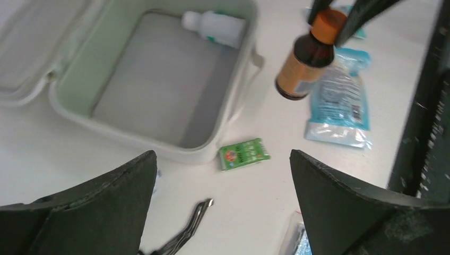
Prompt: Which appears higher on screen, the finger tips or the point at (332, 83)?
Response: the point at (332, 83)

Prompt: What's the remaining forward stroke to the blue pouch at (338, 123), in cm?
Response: 14.1 cm

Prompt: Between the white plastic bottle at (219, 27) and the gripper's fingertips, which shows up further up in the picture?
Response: the white plastic bottle at (219, 27)

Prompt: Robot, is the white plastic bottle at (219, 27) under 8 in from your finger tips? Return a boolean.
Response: false

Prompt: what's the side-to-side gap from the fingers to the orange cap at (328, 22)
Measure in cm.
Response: right 9.1 cm

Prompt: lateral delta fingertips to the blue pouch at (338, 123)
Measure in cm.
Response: right 17.0 cm

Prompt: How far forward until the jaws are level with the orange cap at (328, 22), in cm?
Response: 11.5 cm

